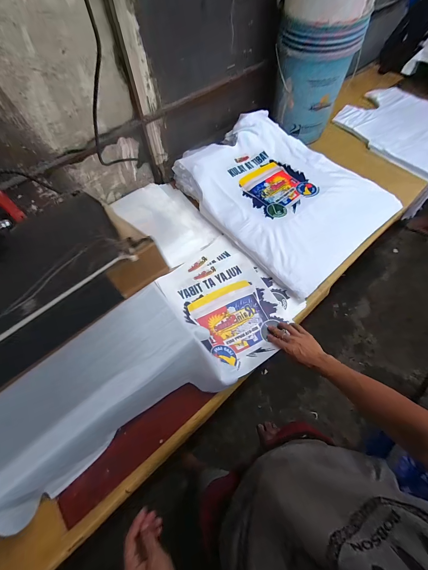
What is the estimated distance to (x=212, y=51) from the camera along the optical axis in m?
0.790

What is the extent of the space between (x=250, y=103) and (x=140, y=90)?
49.5 cm

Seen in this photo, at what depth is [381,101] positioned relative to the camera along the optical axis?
1.188m

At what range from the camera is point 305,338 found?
579mm

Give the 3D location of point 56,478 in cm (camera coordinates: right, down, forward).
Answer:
(-34.7, 42.8, 50.8)

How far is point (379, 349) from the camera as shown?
4.293 ft

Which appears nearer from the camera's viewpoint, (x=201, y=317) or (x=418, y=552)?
(x=418, y=552)

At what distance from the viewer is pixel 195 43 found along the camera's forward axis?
75.2 cm

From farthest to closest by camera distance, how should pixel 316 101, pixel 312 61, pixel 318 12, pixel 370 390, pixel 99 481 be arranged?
pixel 316 101 > pixel 312 61 > pixel 318 12 > pixel 99 481 > pixel 370 390

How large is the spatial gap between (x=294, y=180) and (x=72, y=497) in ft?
3.755

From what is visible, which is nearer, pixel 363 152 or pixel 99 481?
pixel 99 481

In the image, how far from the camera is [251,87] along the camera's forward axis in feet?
3.066

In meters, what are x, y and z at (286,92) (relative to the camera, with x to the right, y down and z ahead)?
(0.291, -0.780, 0.931)

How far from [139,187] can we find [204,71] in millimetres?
466

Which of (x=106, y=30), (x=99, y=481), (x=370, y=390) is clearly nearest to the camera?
(x=370, y=390)

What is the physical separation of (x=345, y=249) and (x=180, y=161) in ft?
2.139

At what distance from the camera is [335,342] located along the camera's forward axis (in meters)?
1.315

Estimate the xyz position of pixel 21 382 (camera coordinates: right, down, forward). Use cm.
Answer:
(-31.9, 16.2, 38.1)

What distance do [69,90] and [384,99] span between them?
1.452 metres

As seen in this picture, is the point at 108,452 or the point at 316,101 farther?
the point at 316,101

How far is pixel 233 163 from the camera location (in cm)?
88.9

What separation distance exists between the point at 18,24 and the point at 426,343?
6.783 feet

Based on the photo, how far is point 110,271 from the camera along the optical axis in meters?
0.236
